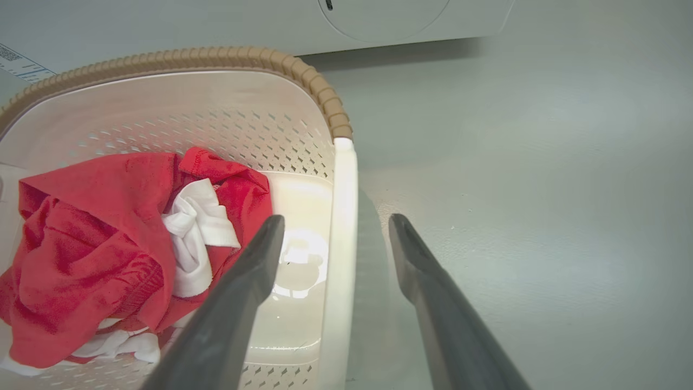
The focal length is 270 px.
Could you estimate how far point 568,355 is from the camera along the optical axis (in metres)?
0.209

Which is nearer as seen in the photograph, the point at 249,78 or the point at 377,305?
the point at 249,78

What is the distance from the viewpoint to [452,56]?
11.20 inches

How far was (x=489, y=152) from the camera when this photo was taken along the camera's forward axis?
0.842 ft

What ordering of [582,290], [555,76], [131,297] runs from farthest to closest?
[555,76], [582,290], [131,297]

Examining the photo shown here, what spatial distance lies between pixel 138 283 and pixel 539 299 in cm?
31.1

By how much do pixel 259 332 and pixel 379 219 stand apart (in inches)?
6.14

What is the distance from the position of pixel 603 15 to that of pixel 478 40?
0.132 metres

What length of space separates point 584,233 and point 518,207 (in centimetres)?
5.7

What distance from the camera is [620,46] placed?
0.825ft

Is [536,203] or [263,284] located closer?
[263,284]

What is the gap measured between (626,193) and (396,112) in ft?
0.726

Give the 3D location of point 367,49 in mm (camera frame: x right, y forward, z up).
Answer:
(25, 307, 192)

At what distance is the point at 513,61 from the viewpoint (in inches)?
10.68

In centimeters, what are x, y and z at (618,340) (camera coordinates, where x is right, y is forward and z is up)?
(21.9, 20.4, -10.1)

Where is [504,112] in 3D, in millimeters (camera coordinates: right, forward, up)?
(156, 262, 102)

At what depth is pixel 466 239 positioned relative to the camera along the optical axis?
24.4cm

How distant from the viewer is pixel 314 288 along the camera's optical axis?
249 mm

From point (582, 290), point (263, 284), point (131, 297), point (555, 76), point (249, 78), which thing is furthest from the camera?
point (555, 76)

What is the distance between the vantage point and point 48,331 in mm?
162

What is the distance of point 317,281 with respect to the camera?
0.250 meters

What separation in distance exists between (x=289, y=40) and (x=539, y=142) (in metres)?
0.255

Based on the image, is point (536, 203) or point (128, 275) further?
point (536, 203)
